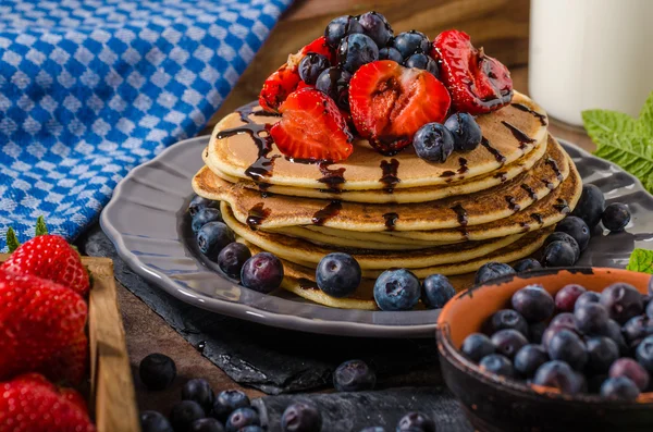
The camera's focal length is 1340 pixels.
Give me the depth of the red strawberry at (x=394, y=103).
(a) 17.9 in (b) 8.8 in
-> a
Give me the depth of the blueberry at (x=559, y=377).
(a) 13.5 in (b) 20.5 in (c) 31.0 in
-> a
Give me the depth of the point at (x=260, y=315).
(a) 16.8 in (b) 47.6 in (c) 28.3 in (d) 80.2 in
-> a
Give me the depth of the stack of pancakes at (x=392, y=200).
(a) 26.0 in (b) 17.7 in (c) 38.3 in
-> b
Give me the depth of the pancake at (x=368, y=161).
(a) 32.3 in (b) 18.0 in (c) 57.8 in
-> b
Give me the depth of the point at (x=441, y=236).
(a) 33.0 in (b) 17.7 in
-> b
